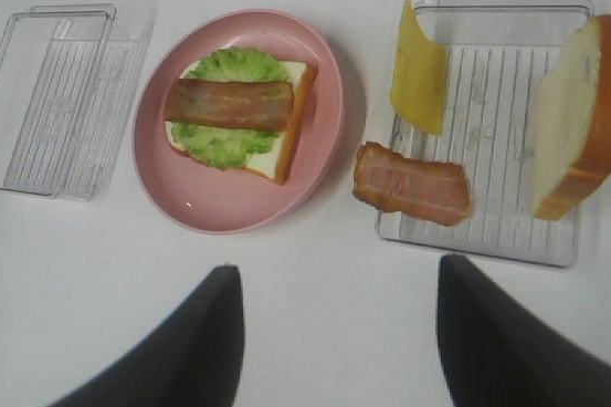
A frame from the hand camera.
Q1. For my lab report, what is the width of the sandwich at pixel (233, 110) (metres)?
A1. Approx. 0.125 metres

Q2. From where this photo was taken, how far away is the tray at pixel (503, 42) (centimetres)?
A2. Approx. 45.8 centimetres

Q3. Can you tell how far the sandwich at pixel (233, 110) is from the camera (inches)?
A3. Approx. 19.2 inches

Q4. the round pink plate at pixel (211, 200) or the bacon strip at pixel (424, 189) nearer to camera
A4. The bacon strip

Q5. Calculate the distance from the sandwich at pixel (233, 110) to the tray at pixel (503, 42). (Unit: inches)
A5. Approx. 9.3 inches

